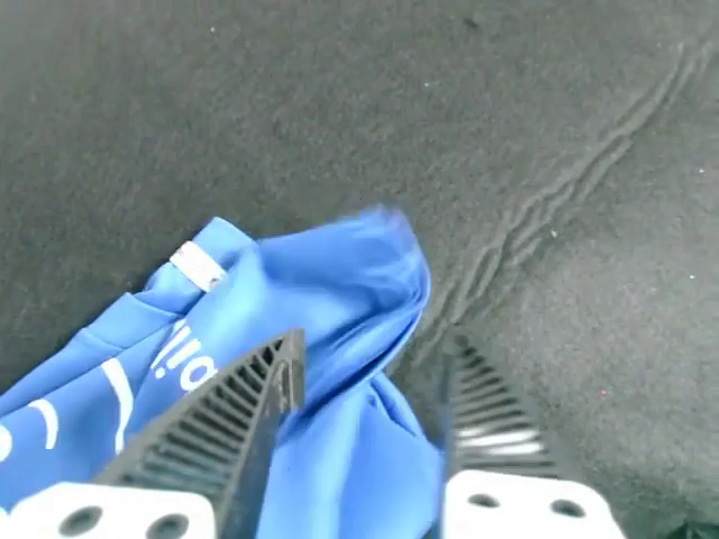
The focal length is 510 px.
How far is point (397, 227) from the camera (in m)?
0.220
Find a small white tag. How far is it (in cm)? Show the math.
Position in the image: (196, 264)
Endpoints: (187, 276), (207, 255)
Size in pixels = √((207 - 187)² + (276 - 255)²) = 29 px
True size ≈ 1.2 cm
Distance = focal length · true size / size in pixels = 510 · 1.2 / 29 = 21.1 cm
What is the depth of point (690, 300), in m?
0.188
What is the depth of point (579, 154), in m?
0.215
